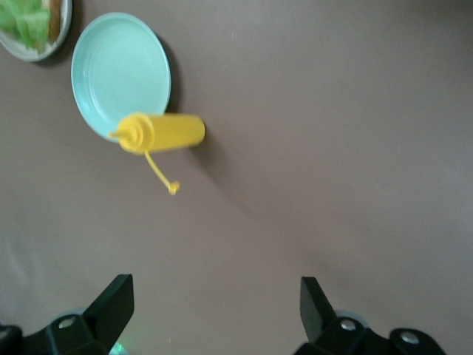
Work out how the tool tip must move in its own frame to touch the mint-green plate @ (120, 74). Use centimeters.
Left by 18.5 centimetres, up by 19.9 centimetres, forward by 34.5 centimetres.
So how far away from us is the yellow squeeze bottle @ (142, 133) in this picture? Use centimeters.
32.2 centimetres.
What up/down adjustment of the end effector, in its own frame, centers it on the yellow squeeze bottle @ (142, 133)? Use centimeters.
Up by 9.2 centimetres.
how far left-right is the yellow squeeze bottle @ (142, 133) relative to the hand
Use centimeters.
Left by 9.6 centimetres.
